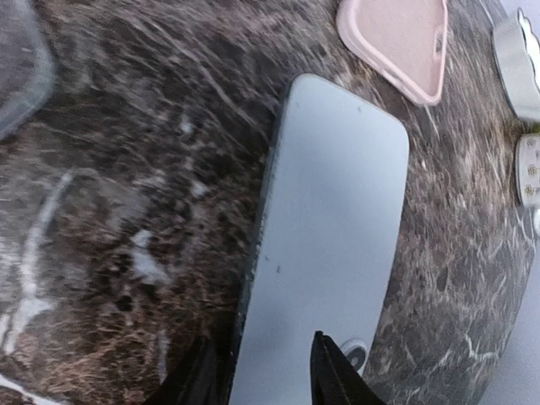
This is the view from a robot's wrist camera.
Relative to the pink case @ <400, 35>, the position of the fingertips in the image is lower.
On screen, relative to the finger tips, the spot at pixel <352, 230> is higher.
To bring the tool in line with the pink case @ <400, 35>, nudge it right.
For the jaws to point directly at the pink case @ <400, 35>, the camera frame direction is up.
